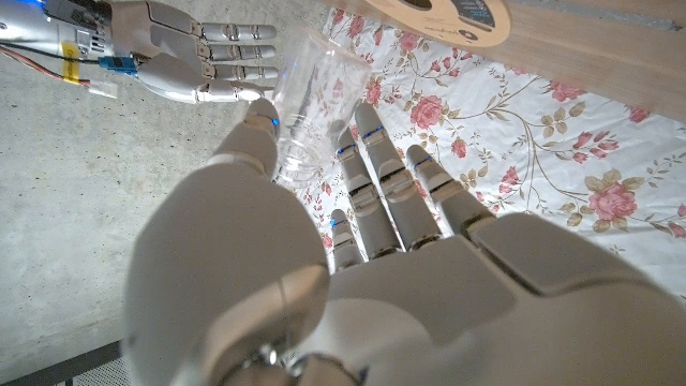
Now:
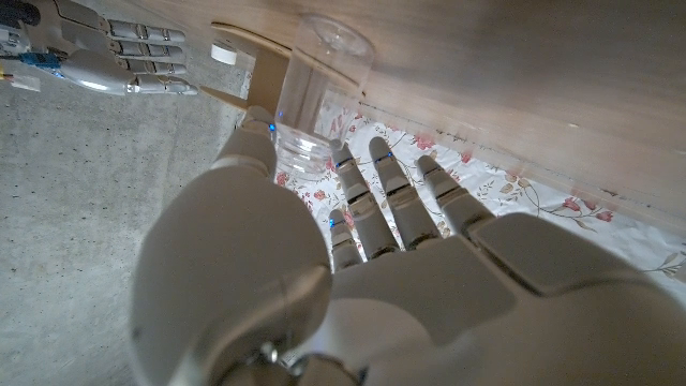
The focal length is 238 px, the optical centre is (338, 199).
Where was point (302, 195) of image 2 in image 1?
hidden
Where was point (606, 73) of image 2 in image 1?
out of view
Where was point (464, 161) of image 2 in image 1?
[636, 119]
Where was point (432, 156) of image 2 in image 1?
[576, 109]
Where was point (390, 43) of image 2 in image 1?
out of view
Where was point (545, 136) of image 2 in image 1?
out of view
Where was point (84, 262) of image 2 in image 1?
[170, 187]
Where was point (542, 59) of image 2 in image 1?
out of view
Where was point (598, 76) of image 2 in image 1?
out of view
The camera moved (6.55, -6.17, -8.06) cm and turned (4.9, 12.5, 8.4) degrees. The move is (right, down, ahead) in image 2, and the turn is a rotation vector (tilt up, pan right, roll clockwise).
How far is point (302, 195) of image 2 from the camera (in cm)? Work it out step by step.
Match in image 1: hidden, so can't triangulate
Depth ≈ 83.8 cm
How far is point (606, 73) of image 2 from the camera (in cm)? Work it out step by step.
Match in image 1: out of view, so can't triangulate
Depth ≈ 7.4 cm
